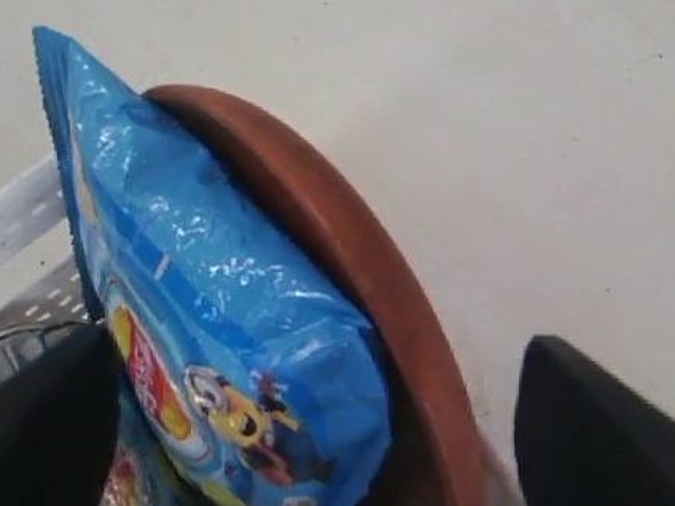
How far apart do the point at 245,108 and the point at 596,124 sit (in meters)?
0.18

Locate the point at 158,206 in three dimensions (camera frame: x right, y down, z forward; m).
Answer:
(-0.039, -0.010, 0.167)

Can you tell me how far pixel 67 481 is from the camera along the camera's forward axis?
0.301 ft

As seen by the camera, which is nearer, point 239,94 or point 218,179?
point 218,179

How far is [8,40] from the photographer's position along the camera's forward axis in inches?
14.06

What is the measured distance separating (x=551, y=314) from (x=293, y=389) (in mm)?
141

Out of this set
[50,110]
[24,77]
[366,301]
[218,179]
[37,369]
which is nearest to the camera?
[37,369]

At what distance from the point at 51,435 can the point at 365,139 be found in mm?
233

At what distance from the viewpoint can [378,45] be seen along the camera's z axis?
31.9cm

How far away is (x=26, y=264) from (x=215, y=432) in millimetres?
169

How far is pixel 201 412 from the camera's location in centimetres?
17.8

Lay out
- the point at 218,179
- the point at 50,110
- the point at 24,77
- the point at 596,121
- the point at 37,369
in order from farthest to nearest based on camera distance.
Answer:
the point at 24,77
the point at 596,121
the point at 50,110
the point at 218,179
the point at 37,369

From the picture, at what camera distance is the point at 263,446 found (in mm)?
169

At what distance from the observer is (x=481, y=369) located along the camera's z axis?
0.27m

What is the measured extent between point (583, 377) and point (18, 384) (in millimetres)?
70

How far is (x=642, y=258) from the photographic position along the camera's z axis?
0.27 m

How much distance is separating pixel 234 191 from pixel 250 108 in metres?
0.02

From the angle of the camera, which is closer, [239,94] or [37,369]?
[37,369]

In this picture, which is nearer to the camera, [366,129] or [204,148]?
[204,148]

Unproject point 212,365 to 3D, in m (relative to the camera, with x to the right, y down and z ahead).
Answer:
(-0.026, 0.023, 0.165)

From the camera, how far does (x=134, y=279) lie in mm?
178

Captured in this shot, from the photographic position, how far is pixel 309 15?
331 millimetres

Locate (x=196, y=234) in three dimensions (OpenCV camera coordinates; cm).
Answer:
(-3.0, -0.4, 16.3)
